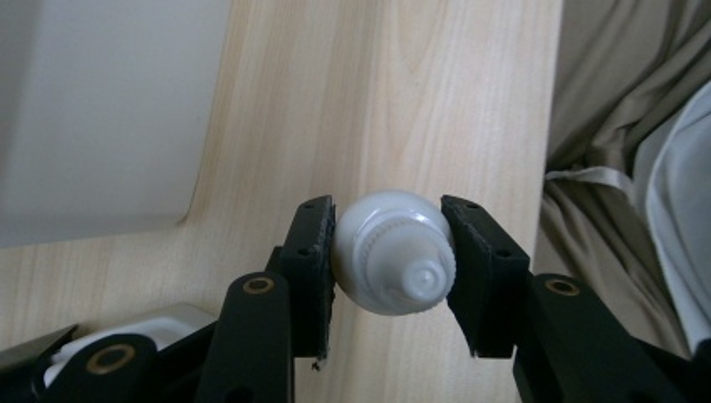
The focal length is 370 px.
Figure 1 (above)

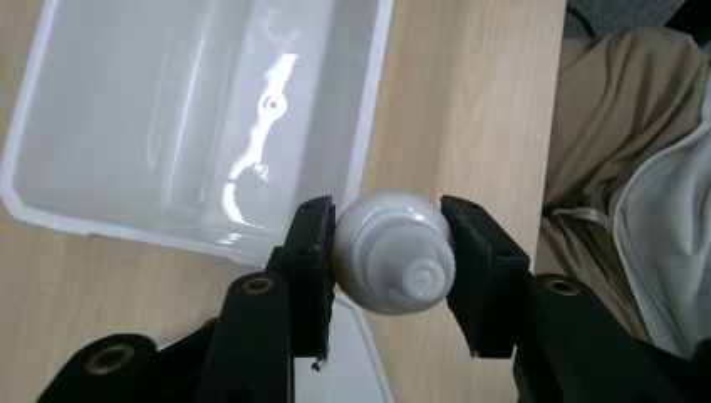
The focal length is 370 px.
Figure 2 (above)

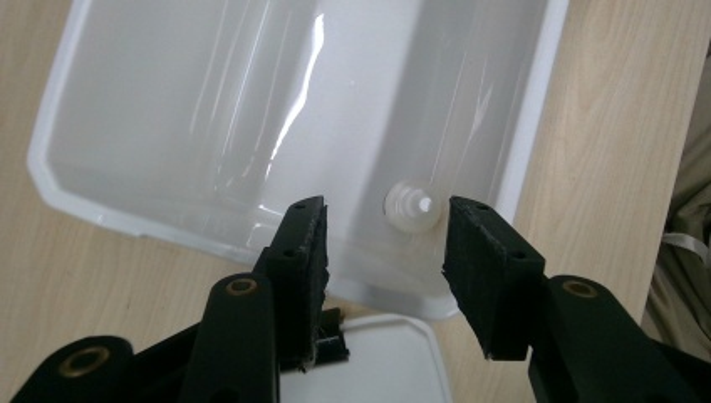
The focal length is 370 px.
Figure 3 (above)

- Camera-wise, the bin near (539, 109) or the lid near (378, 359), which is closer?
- The bin.
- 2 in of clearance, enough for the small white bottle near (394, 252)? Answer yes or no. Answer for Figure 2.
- yes
